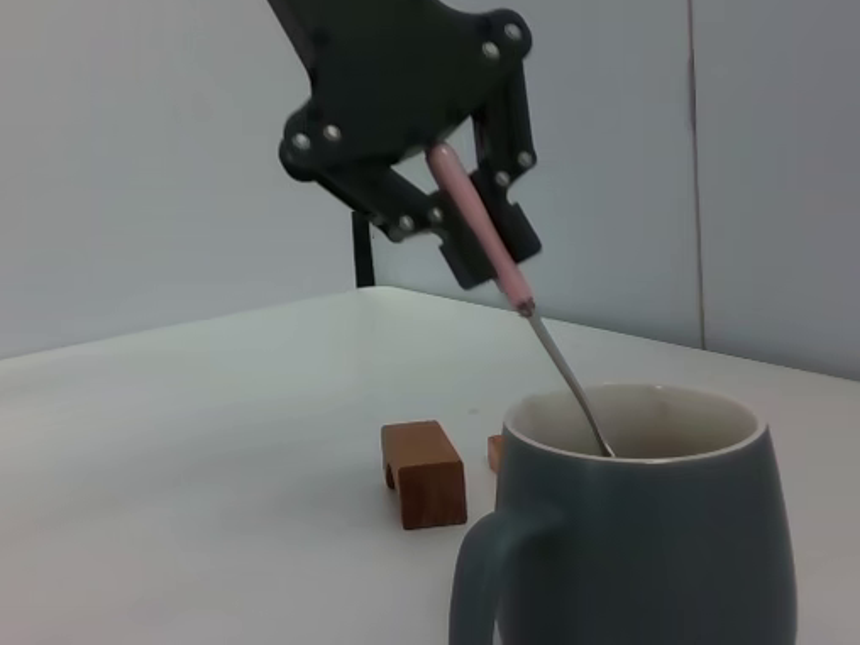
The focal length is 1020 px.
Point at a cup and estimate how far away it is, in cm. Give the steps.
Pixel: (657, 544)
Opposite edges: (490, 514), (786, 514)
Span in the image = 786 − 490 = 296 px
Physical span ≈ 8.7 cm
Distance from the camera = focal length × physical span / span in the image = 1020 × 8.7 / 296 = 30.0 cm
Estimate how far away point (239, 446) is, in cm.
60.6
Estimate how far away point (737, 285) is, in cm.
70.1
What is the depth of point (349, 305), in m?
1.001
